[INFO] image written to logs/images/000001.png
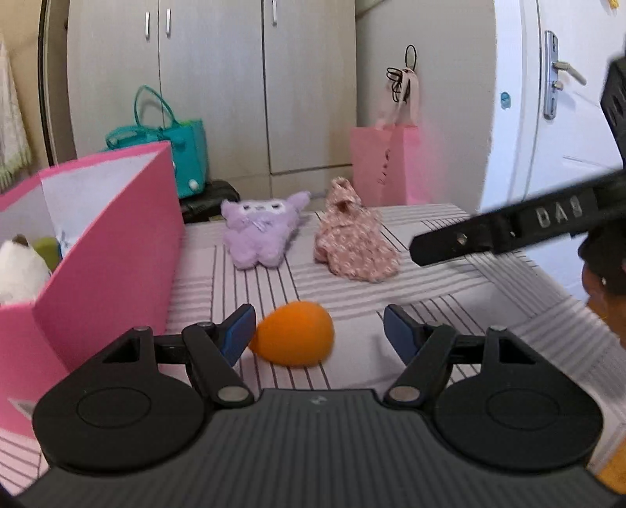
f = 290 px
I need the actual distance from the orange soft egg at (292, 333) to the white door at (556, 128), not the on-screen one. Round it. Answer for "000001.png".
That's roughly 29 in.

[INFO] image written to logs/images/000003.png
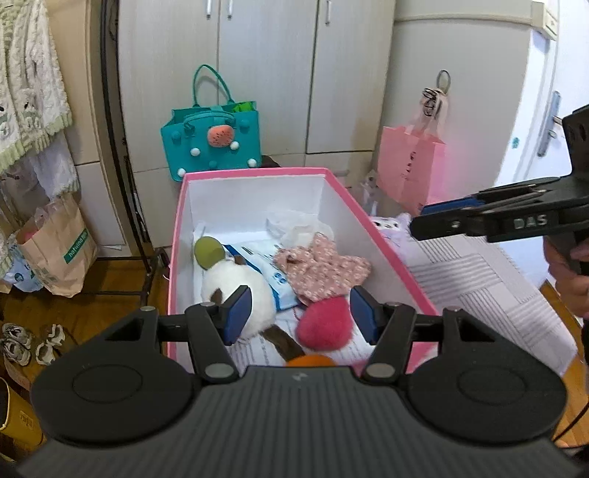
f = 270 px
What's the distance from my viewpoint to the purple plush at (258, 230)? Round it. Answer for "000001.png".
About 10 in from the camera.

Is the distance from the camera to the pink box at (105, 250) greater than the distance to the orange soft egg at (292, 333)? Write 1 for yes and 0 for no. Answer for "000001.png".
0

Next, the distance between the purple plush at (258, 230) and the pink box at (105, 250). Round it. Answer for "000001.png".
It comes to 6 in.

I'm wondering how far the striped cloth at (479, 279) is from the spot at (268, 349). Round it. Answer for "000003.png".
Straight line: 14 in.

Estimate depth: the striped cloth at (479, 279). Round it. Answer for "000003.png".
15 in from the camera.

